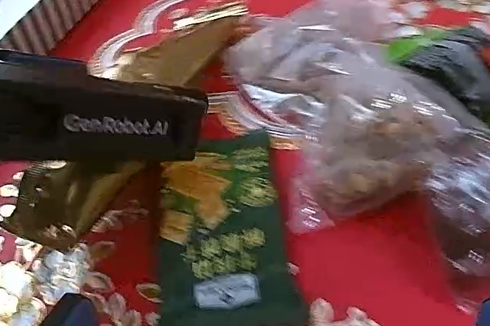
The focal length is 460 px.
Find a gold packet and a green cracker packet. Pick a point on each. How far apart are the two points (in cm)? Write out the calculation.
Gold packet: at (64, 200), depth ≈ 15.3 cm
Green cracker packet: at (224, 277), depth ≈ 15.3 cm
Difference in the image plane ≈ 6.6 cm
Depth difference = 15.3 − 15.3 = 0.0 cm
Total distance = √(difference in the image plane² + depth difference²) = √(6.6² + 0.0²) = 6.6 cm
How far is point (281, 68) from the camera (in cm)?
19.5
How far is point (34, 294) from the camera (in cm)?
16.2
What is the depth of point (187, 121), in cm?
14.3
